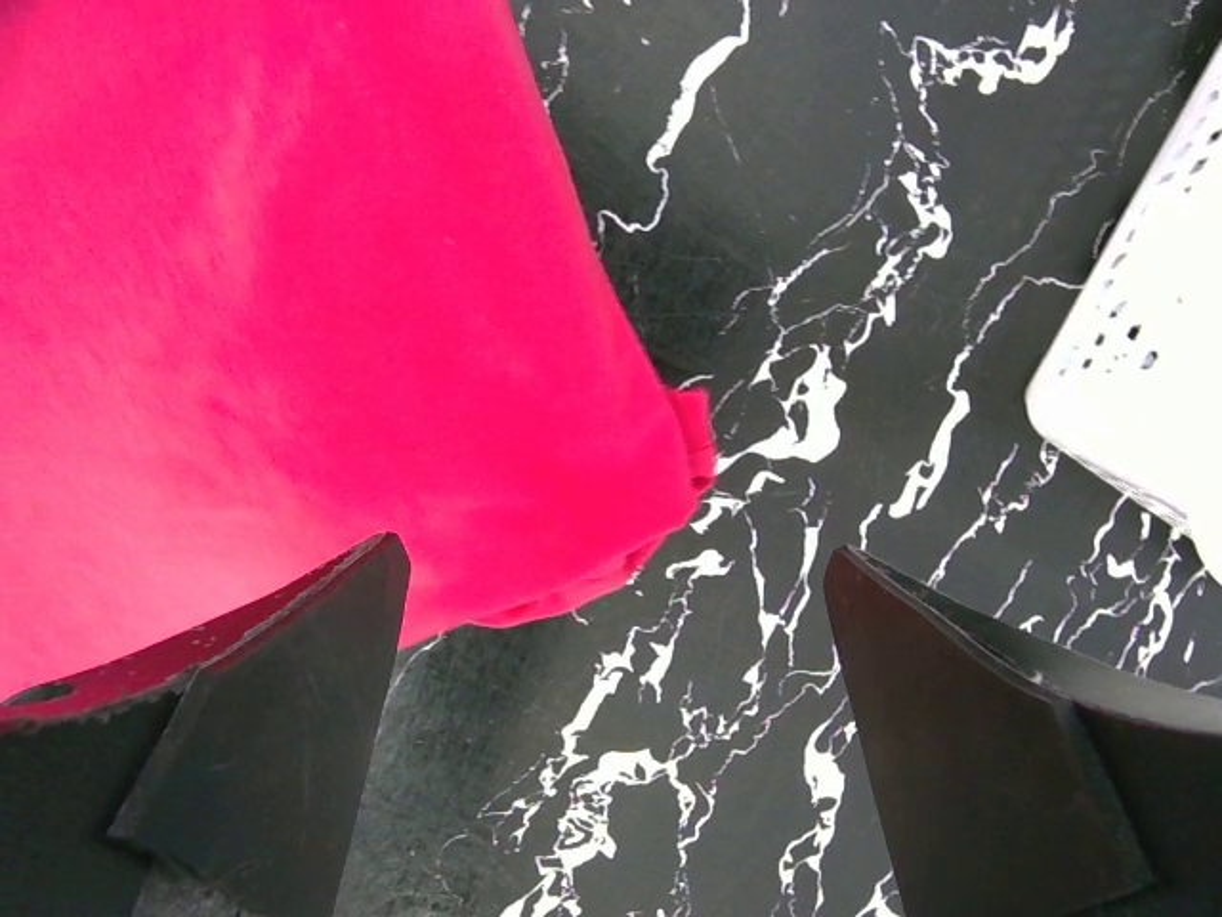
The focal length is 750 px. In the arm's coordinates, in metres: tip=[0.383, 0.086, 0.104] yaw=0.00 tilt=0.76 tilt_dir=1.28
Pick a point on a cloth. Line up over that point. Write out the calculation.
Cloth: pixel (312, 316)
Going straight down, the gripper lands at: (556, 508)
Offset right in the picture ≈ -0.059 m
Offset up in the picture ≈ 0.052 m
Picture right, in the arm's axes = (cos(yaw), sin(yaw)) = (cos(0.00), sin(0.00)) = (1.000, 0.000)
Picture up, in the arm's axes = (-sin(yaw), cos(yaw)) = (0.000, 1.000)
Move = offset right × picture right + offset up × picture up = -0.059 × (1.000, 0.000) + 0.052 × (0.000, 1.000) = (-0.059, 0.052) m
Goal = tip + move = (0.383, 0.086) + (-0.059, 0.052) = (0.324, 0.138) m
Distance to move = √((-0.059)² + 0.052²) = 0.079 m
Already lined up (within 0.02 m)? 0.079 ≥ 0.02, so no
